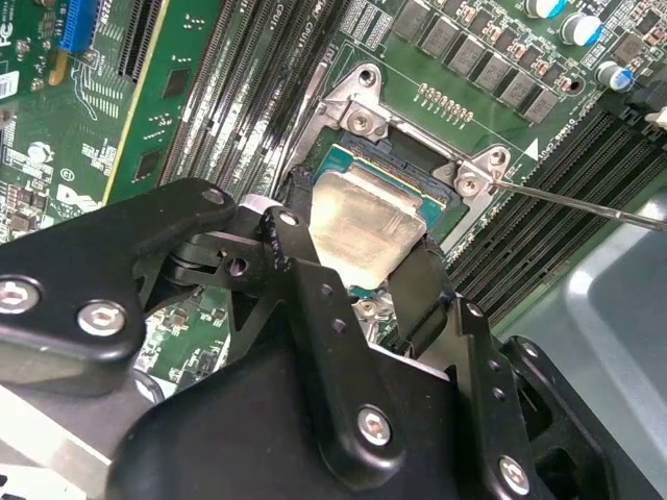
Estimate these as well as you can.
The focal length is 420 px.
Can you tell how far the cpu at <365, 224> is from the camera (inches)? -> Around 5.7 in.
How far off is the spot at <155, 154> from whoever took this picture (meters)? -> It's roughly 0.139 m from the lens.
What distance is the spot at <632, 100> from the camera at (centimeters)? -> Maybe 12.6 cm.
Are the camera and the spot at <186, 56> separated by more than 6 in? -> Nope
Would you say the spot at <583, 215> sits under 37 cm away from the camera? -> Yep
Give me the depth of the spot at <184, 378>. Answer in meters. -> Looks like 0.225 m.
